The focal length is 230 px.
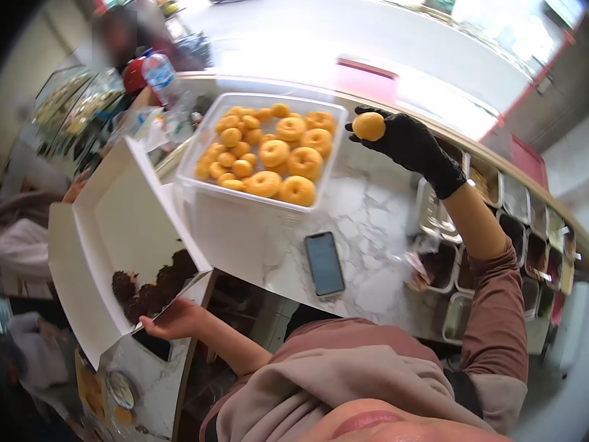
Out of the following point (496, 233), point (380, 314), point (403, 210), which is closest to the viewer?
point (496, 233)

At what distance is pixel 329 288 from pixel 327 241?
0.364 feet

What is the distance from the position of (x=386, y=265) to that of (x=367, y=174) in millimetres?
248

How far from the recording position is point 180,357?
1.625 feet

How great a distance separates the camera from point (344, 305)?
502 mm

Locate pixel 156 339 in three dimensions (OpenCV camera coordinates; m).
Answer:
(-0.390, 0.322, 0.480)

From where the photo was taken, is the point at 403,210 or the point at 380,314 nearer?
the point at 380,314

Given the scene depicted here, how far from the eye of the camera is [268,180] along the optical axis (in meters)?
0.476

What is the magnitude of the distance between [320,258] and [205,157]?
387 millimetres

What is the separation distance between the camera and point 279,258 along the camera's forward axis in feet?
1.800

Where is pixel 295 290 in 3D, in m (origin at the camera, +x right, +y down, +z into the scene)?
(0.002, 0.165, 0.520)

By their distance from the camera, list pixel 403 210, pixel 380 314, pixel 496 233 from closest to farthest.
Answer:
pixel 496 233
pixel 380 314
pixel 403 210

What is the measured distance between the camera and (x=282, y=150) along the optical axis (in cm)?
49.6

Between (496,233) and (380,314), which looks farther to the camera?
(380,314)

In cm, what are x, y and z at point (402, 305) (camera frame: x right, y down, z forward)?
(26.4, 20.7, 48.5)

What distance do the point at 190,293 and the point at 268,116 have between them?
508 mm

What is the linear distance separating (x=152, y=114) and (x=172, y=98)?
0.356ft

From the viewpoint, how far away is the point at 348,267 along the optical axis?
1.723ft

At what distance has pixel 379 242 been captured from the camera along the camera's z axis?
53.4 centimetres

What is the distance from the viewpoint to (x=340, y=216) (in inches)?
22.13

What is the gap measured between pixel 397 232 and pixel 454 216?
0.249 metres

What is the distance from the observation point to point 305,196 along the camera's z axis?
45.5 centimetres
